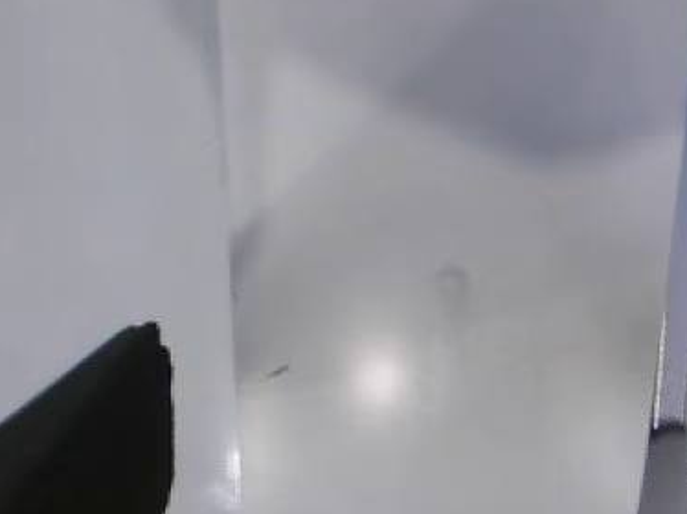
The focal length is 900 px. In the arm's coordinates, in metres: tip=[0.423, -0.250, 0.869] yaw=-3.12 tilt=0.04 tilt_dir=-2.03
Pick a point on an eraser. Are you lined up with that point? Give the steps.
Eraser: pixel (454, 226)
Spot straight below the gripper: (430, 359)
Gap right in the picture ≈ 0.003 m
Gap up in the picture ≈ 0.020 m
Picture right, in the arm's axes = (cos(yaw), sin(yaw)) = (cos(-3.12), sin(-3.12)) = (-1.000, -0.022)
Picture up, in the arm's axes = (-sin(yaw), cos(yaw)) = (0.022, -1.000)
Move = gap right × picture right + gap up × picture up = 0.003 × (-1.000, -0.022) + 0.020 × (0.022, -1.000) = (-0.003, -0.020) m
Target = tip + move = (0.423, -0.250) + (-0.003, -0.020) = (0.420, -0.270) m
Length of the move = √((-0.003)² + (-0.020)²) = 0.02022 m
Lined up (within 0.02 m)? 0.02022 ≥ 0.02, so no
